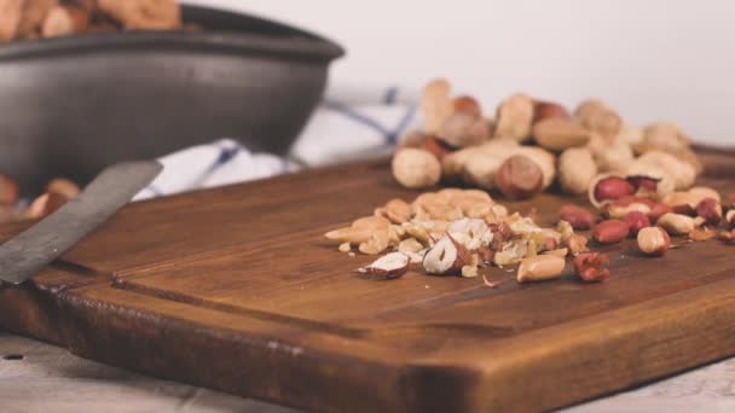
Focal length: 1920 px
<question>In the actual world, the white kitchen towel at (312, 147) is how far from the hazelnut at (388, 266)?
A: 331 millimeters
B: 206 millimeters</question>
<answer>A</answer>
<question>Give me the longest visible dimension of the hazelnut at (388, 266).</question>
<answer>17 millimeters</answer>
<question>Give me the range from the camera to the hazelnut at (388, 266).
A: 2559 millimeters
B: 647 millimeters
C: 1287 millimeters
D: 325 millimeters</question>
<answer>B</answer>
